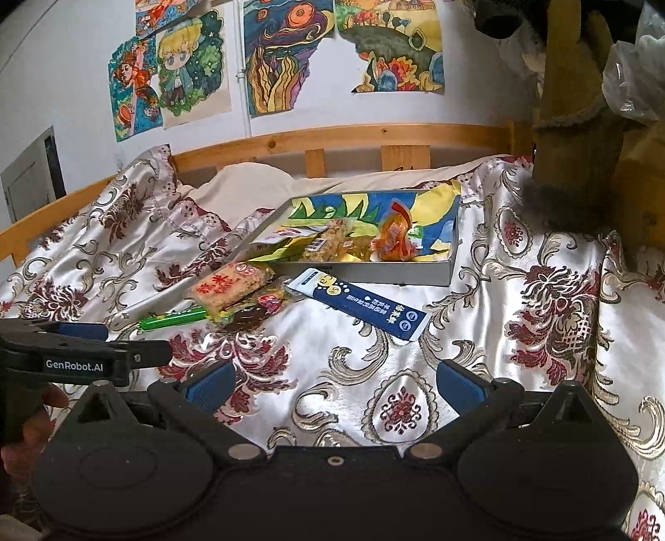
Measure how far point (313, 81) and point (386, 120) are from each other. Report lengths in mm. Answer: The distance of point (313, 81) from point (386, 120) is about 216 millimetres.
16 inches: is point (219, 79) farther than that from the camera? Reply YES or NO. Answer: YES
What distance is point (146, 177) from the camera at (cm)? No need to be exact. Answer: The estimated depth of point (146, 177) from the camera is 61 centimetres.
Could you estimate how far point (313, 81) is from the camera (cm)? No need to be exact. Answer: From the lens, point (313, 81) is about 67 centimetres away.
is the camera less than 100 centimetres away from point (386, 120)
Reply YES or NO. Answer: YES
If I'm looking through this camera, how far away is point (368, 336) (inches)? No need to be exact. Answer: The distance from the camera to point (368, 336) is 12 inches.
